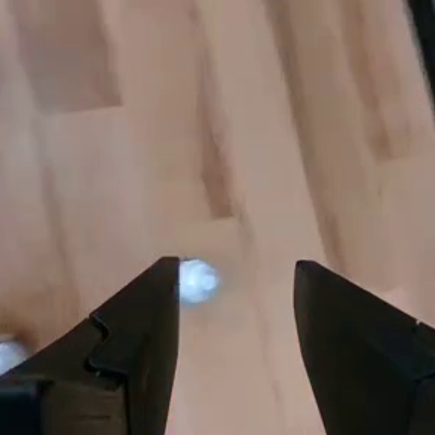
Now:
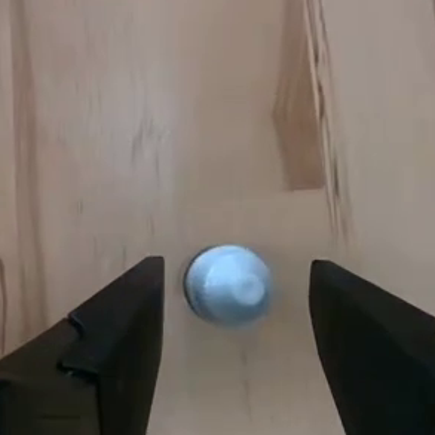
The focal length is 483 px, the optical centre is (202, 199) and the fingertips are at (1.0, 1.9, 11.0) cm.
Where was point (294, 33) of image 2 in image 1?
[205, 121]
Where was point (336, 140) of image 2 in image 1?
[237, 185]
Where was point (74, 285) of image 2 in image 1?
[97, 297]
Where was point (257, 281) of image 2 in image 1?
[208, 280]
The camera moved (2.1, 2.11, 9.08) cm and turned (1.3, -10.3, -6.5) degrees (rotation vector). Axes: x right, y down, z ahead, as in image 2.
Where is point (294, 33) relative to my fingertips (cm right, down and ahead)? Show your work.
In image 1: (205, 121)
Lens distortion: small
Without the rotation = (205, 121) rotated by (-1.3, 10.3, 6.5) degrees = (301, 137)
Parallax in y = 137 - 33 = 104 px
Pixels from centre = 137 - 199 = -62 px
Depth = (focal length * move down - pixels from centre * move ahead) / parallax = (483 * 2.11 - (-62) * 9.08) / 104 = (1019.13 - (-562.96)) / 104 = 1582.09 / 104 = 15.2 cm
Right of the camera = (x - centre x) * depth / focal length = (294 - 202) * 15.2 / 483 = 2.9 cm
Down from the camera = (y - centre y) * depth / focal length = (33 - 199) * 15.2 / 483 = -5.2 cm
Offset = (right, down, depth) - fingertips = (2.9, -5.2, 15.2) - (1.0, 1.9, 11.0) = (1.9, -7.1, 4.2) cm
Would closing now pinch that exact spot? no
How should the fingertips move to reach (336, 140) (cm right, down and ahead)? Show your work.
In image 1: (237, 185)
Lens distortion: small
Without the rotation = (237, 185) rotated by (-1.3, 10.3, 6.5) degrees = (327, 205)
Parallax in y = 205 - 140 = 65 px
Pixels from centre = 205 - 199 = 6 px
Depth = (focal length * move down - pixels from centre * move ahead) / parallax = (483 * 2.11 - 6 * 9.08) / 65 = (1019.13 - 54.48) / 65 = 964.65 / 65 = 14.8 cm
Right of the camera = (x - centre x) * depth / focal length = (336 - 202) * 14.8 / 483 = 4.1 cm
Down from the camera = (y - centre y) * depth / focal length = (140 - 199) * 14.8 / 483 = -1.8 cm
Offset = (right, down, depth) - fingertips = (4.1, -1.8, 14.8) - (1.0, 1.9, 11.0) = (3.1, -3.7, 3.8) cm
Would closing now pinch that exact spot? no
